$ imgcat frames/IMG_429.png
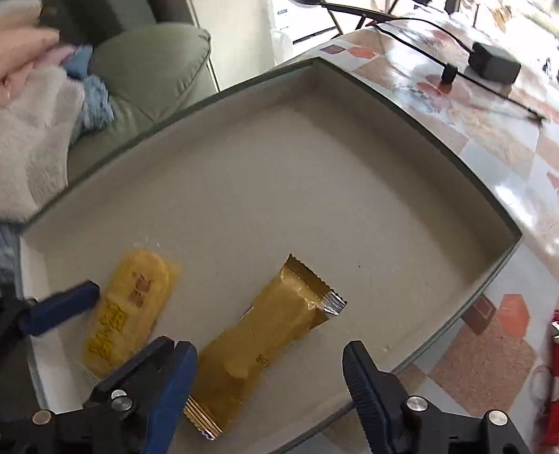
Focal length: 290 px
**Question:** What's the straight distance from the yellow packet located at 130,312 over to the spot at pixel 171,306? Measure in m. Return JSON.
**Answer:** {"answer_m": 0.026}

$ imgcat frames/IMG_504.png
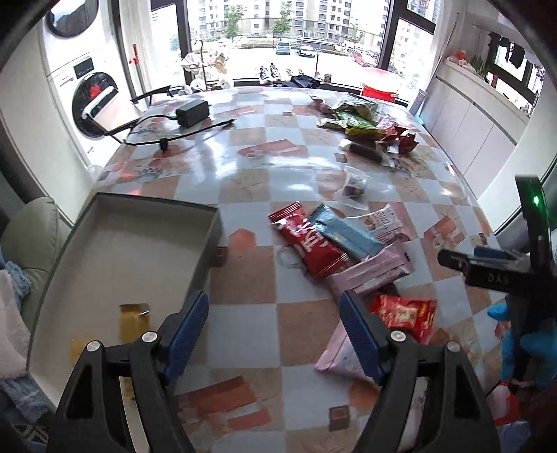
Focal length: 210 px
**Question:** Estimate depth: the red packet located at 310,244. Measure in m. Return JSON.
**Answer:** {"answer_m": 0.208}

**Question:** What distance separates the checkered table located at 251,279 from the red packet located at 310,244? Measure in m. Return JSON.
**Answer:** {"answer_m": 0.068}

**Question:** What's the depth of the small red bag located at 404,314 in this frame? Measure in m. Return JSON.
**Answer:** {"answer_m": 0.162}

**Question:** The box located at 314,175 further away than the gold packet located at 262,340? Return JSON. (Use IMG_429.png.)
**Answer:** {"answer": true}

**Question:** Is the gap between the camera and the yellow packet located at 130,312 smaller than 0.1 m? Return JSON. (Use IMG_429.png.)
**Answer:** {"answer": false}

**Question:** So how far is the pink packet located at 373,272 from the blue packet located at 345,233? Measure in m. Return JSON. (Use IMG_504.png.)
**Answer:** {"answer_m": 0.053}

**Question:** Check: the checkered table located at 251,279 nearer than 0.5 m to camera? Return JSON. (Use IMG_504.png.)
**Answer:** {"answer": true}

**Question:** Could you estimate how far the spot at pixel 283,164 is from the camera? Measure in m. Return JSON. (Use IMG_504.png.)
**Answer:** {"answer_m": 0.303}

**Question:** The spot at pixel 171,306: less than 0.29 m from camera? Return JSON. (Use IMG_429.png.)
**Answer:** {"answer": true}

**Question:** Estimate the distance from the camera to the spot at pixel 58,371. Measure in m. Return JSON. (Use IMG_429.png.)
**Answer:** {"answer_m": 0.134}

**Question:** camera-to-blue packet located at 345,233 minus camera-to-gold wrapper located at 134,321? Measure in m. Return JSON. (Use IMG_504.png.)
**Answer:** {"answer_m": 0.064}

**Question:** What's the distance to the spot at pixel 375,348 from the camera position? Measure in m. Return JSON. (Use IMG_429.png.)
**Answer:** {"answer_m": 0.141}

